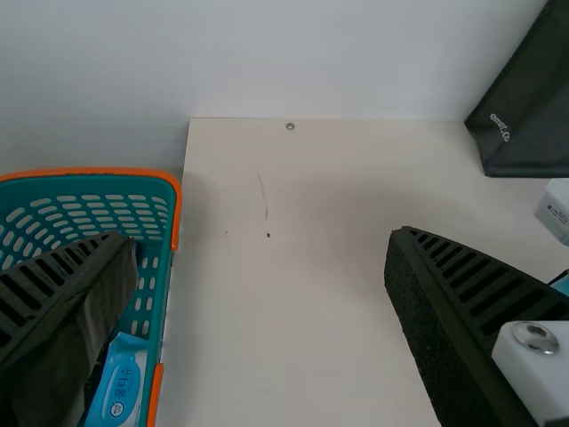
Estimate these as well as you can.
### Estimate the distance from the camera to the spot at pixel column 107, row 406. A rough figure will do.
44 centimetres

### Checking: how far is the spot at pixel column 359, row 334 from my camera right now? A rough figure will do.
43 centimetres

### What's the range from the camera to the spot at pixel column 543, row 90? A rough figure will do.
46 centimetres

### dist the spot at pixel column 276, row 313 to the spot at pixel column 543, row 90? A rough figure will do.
46 centimetres

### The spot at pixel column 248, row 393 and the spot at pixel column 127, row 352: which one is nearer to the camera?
the spot at pixel column 248, row 393

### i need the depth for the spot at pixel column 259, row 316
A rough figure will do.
43 centimetres

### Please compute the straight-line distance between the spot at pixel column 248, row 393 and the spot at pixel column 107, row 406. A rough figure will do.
20 centimetres

